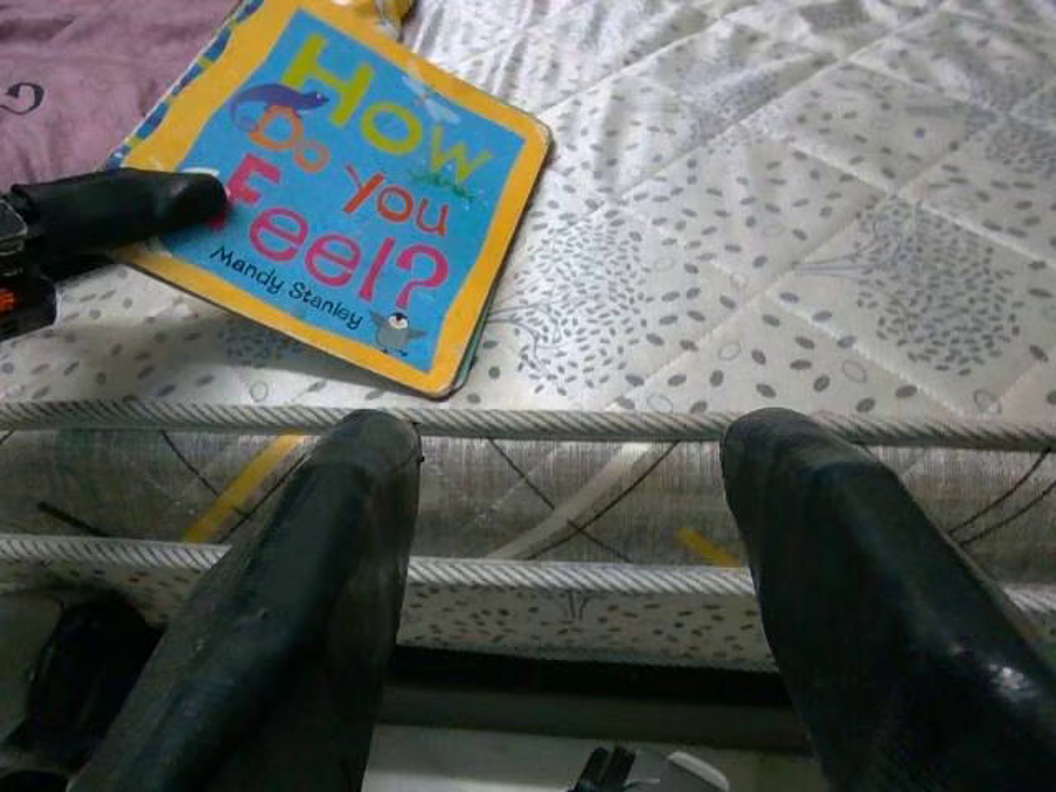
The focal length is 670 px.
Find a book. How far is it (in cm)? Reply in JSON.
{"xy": [380, 177], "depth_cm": 32.7}
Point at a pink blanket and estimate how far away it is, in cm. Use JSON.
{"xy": [86, 66], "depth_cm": 37.8}
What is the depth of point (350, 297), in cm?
29.9
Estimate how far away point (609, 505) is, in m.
0.273
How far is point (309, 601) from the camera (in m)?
0.059
